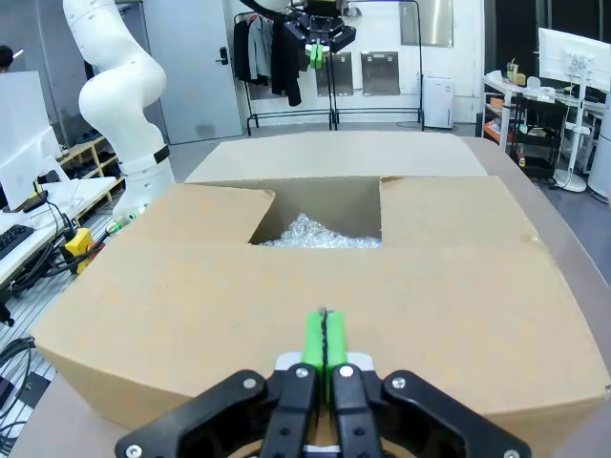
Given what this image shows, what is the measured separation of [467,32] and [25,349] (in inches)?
172.95

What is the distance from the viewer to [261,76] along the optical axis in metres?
3.60

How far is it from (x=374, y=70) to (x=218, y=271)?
3.93 meters

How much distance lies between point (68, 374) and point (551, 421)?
288 mm

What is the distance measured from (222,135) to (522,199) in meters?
3.98

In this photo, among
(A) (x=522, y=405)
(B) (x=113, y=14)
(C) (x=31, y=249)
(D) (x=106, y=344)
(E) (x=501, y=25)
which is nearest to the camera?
(A) (x=522, y=405)

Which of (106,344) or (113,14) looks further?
(113,14)

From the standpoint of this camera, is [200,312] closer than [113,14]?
Yes

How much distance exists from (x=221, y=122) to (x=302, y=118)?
1.00 meters

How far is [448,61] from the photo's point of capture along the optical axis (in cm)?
334.1

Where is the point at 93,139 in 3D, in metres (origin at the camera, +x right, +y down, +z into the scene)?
(-1.907, -0.874, 2.547)

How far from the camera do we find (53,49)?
7.107ft

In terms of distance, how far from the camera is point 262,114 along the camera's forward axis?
406.1 centimetres

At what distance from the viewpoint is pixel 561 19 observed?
96.77 inches

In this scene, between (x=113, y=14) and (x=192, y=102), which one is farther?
(x=192, y=102)

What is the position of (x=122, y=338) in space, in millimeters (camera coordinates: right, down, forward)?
(-104, 57, 168)

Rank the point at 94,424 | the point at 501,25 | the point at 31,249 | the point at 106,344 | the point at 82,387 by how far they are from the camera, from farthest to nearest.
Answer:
1. the point at 501,25
2. the point at 31,249
3. the point at 94,424
4. the point at 82,387
5. the point at 106,344

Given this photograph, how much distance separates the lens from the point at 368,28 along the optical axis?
127.34 inches

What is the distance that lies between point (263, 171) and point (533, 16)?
429.1cm

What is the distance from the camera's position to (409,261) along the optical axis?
0.644 ft

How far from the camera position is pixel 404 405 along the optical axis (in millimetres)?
87

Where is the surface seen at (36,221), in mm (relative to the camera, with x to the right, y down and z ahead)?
(-793, -46, 778)

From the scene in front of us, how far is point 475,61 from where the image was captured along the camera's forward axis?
129.26 inches
